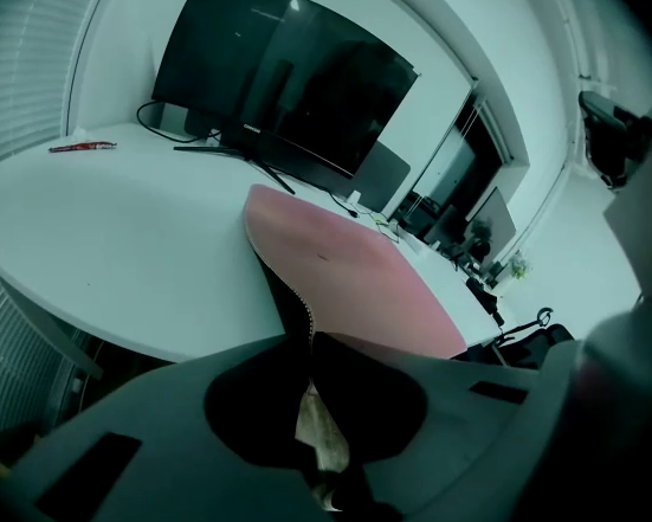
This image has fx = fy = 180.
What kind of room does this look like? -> Office
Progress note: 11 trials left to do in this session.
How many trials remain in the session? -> 11 trials
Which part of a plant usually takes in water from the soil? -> The roots
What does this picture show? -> A gripper is at a flat pink item over a white table, with a large dark monitor behind it and more office furniture in the background.
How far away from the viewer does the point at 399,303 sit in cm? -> 29.3 centimeters.
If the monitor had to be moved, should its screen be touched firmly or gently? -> Gently
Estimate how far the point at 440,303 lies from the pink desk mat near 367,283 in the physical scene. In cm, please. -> 27.8 centimeters.
